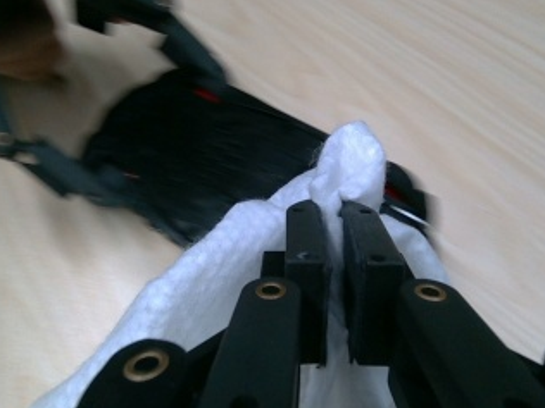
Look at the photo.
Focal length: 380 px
Camera distance of the spot at column 290, row 124?
A: 1.5 centimeters B: 15.2 centimeters C: 3.2 centimeters D: 7.0 centimeters
B: 15.2 centimeters
Which of the white wipe near column 349, row 155 or the spot at column 257, row 358 is the shorter distance from the camera?
A: the white wipe near column 349, row 155 B: the spot at column 257, row 358
B: the spot at column 257, row 358
What's the distance to the spot at column 419, row 248 from the camera position?
A: 9.6 centimeters B: 14.4 centimeters C: 21.5 centimeters
A: 9.6 centimeters
Q: distance between the white wipe near column 349, row 155 and the spot at column 244, row 169?
A: 11.5 centimeters B: 5.6 centimeters
B: 5.6 centimeters
Measure the spot at column 97, row 322 to the spot at column 419, row 248, straight line.
A: 46.8 centimeters B: 23.9 centimeters C: 12.2 centimeters D: 6.2 centimeters
C: 12.2 centimeters
